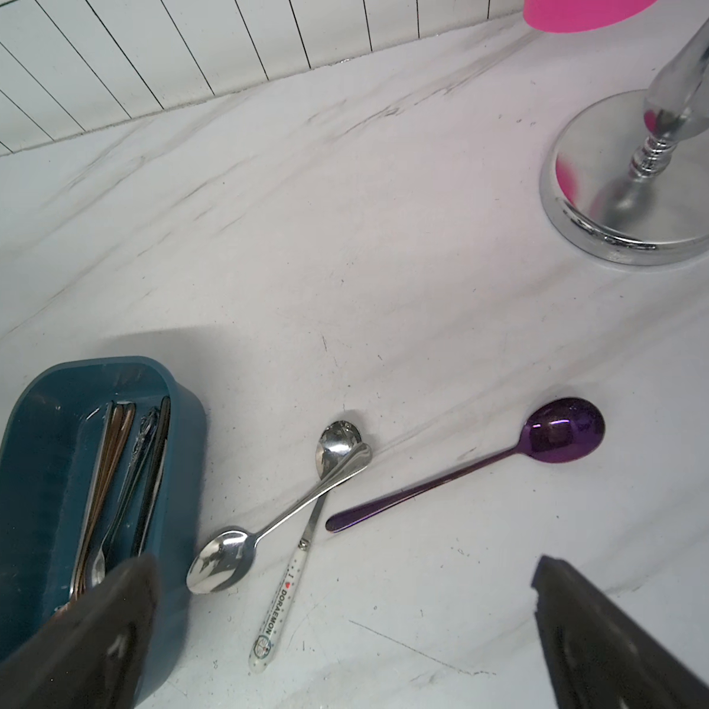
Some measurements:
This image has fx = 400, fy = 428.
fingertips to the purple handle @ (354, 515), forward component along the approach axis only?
15.8 cm forward.
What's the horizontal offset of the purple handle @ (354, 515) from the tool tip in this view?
Roughly 0.6 cm right for the purple handle @ (354, 515).
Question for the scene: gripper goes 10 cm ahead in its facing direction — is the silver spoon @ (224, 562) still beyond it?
yep
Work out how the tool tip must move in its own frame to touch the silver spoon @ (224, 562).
The hand-frame displacement from the fingertips to the silver spoon @ (224, 562) is 9.1 cm left, 17.6 cm down and 13.8 cm forward.
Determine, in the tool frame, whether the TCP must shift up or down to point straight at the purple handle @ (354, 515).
In the tool frame, pointing straight at the purple handle @ (354, 515) requires the gripper to move down.
